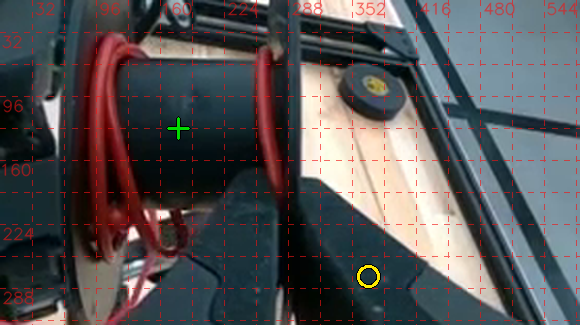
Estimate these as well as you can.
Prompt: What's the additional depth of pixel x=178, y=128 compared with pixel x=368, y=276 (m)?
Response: Around 0.05 m

